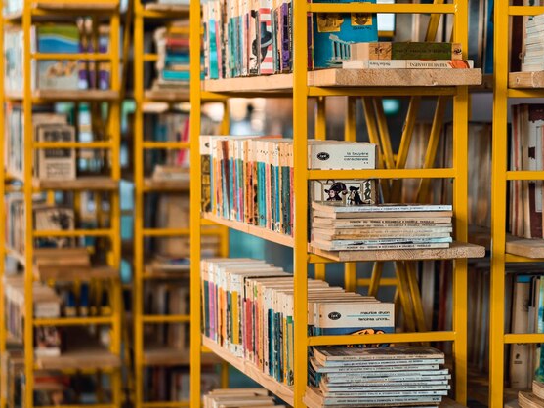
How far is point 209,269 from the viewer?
13.9ft

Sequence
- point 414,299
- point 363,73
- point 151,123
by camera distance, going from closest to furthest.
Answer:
point 363,73 < point 414,299 < point 151,123

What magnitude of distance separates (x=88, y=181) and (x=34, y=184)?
0.84ft

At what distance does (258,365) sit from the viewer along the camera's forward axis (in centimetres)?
375

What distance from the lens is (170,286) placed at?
6.31 m

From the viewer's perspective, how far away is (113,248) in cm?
593

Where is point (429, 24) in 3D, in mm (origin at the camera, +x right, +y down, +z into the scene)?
(498, -568, 3789)

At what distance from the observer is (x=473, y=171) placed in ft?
13.1

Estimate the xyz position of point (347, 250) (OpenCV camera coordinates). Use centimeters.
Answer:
(19, 12, 310)

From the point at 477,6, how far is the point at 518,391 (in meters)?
1.24

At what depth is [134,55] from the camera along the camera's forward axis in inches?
232

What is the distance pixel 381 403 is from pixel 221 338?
3.44ft

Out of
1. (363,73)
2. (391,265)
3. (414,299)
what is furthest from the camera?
(391,265)

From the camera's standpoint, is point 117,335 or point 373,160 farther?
point 117,335

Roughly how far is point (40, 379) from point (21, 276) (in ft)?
3.13

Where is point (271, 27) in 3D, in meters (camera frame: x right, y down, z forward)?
(0.00, -0.53, 3.57)

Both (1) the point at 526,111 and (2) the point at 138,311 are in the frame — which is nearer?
(1) the point at 526,111

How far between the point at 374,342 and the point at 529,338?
0.52m

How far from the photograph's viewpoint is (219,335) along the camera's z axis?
163 inches

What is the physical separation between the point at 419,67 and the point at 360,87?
0.20 metres

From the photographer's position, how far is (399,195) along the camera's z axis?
13.0 ft

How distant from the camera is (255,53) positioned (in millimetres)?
3717

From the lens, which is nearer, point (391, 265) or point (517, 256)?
point (517, 256)
